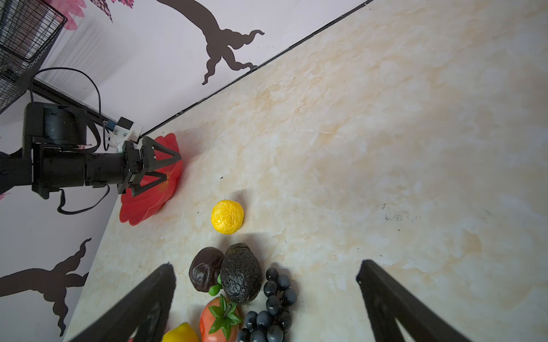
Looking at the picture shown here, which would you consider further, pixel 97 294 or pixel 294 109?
pixel 97 294

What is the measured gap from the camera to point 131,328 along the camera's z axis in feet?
0.22

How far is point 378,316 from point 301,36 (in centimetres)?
56.7

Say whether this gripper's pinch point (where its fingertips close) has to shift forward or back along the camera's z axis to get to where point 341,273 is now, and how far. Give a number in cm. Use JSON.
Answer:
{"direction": "forward", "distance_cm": 14.7}

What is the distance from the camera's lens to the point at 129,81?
2.079ft

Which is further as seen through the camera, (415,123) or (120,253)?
(120,253)

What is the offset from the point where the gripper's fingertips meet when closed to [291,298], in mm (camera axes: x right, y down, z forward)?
(30, 108, 149)

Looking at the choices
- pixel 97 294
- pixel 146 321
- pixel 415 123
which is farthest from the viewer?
pixel 97 294

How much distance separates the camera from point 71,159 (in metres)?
0.32

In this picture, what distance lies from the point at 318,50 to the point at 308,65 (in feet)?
0.13

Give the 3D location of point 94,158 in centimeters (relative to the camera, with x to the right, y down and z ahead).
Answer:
(-30.8, -1.0, 34.4)

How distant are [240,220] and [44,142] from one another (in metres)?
0.33

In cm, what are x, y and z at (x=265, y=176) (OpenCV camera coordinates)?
(-0.4, 2.2, 37.2)

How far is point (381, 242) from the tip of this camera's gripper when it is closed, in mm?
198

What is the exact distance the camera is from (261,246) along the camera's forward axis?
0.32 metres

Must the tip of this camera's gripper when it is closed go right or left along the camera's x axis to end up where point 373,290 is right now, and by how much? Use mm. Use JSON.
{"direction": "right", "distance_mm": 47}

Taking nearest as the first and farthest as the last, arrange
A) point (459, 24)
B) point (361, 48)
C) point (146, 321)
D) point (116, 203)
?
point (146, 321)
point (459, 24)
point (361, 48)
point (116, 203)

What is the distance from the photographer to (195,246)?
0.40 m

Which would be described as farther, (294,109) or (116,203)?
(116,203)

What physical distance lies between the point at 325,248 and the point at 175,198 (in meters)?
0.40

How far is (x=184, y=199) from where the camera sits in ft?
1.57

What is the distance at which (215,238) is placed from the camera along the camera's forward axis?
37.8 cm

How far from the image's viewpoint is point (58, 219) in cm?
61.7

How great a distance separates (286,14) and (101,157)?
0.50 metres

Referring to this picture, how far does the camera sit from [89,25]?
0.50 meters

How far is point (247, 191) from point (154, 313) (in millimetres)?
299

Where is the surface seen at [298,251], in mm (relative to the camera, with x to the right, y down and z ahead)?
(46, 119, 282)
